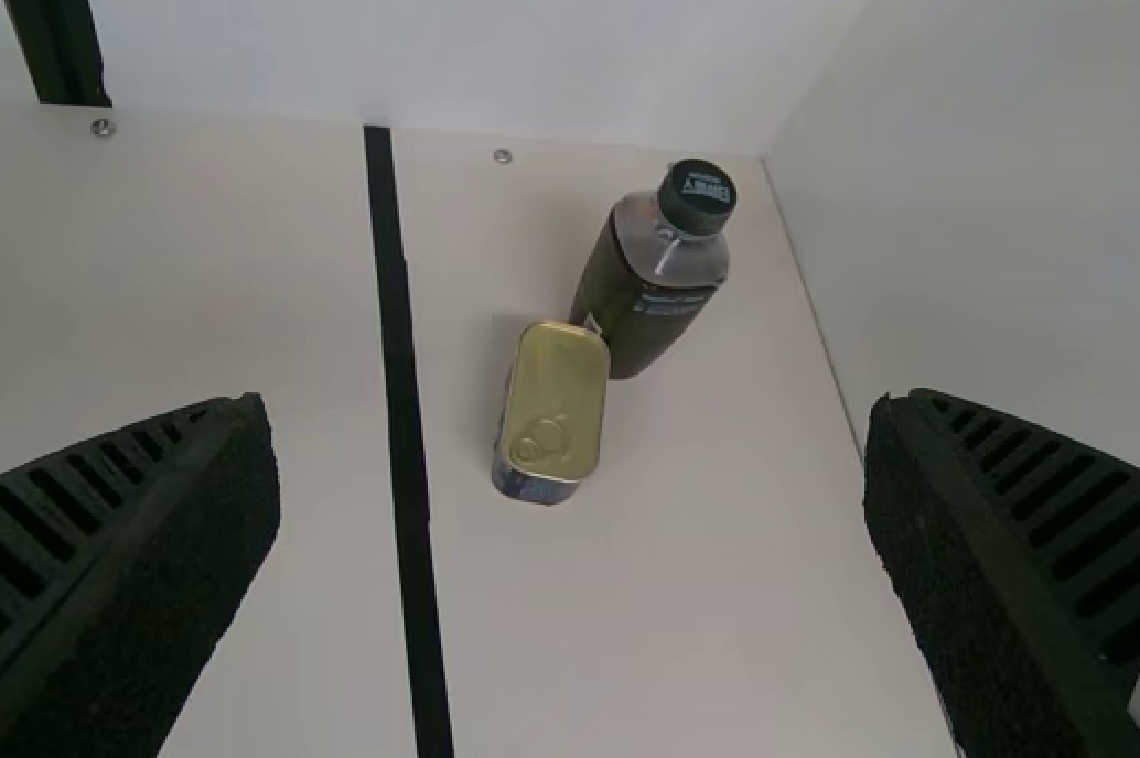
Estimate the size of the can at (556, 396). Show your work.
Actual size ≈ 10.6 cm
Endpoints: (536, 503), (570, 328)
Size in pixels = sqrt((570 - 536)^2 + (503 - 328)^2) = 178 px
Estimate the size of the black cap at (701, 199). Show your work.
Actual size ≈ 3.9 cm
Endpoints: (664, 179), (729, 215)
Size in pixels = sqrt((729 - 664)^2 + (215 - 179)^2) = 74 px
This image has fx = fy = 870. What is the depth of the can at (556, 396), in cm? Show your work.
Distance from the camera = focal length * actual size / size in pixels = 870 * 10.6 / 178 = 51.8 cm
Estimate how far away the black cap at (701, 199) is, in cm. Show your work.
Distance from the camera = focal length * actual size / size in pixels = 870 * 3.9 / 74 = 45.9 cm
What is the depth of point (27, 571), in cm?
7.7
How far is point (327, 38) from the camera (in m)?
0.54
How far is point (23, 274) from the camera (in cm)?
48.0
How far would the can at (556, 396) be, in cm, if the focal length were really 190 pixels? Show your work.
Distance from the camera = focal length * actual size / size in pixels = 190 * 10.6 / 178 = 11.3 cm
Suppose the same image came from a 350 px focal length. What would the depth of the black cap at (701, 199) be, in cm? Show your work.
Distance from the camera = focal length * actual size / size in pixels = 350 * 3.9 / 74 = 18.4 cm
